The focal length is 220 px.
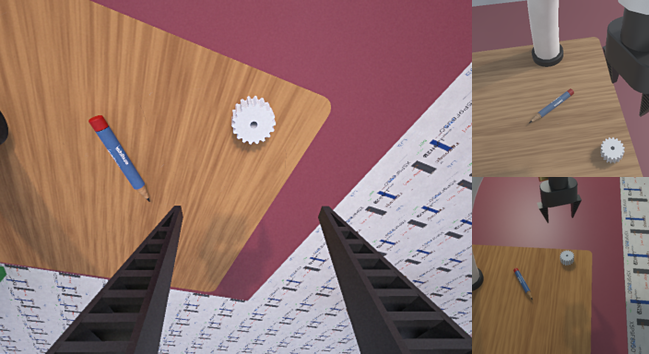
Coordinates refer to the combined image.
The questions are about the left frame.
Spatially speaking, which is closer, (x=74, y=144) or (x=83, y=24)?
(x=83, y=24)

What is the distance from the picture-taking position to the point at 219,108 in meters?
0.258

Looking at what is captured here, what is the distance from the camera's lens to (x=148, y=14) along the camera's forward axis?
20.3cm

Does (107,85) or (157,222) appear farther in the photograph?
(157,222)

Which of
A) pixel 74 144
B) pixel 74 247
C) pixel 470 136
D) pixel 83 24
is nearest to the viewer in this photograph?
pixel 83 24

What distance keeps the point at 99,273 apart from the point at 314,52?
54.5cm

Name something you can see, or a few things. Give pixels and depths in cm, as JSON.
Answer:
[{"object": "gear", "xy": [250, 115], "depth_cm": 23.9}, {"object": "marker", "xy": [118, 154], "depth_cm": 27.4}]

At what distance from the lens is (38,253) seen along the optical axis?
1.375 feet

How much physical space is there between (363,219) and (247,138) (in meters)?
1.616

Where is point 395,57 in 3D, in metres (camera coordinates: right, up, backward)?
(0.165, 0.123, -0.231)

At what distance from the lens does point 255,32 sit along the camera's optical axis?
21.4 cm

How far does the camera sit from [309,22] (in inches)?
8.29

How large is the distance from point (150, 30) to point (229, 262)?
0.401 metres

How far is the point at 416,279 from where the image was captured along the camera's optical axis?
211.9 centimetres

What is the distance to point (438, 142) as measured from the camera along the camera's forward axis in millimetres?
1195

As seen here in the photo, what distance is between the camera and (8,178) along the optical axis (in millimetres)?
310

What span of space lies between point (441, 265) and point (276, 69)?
2.649 metres

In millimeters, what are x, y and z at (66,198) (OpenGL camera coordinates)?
(-256, -33, -336)
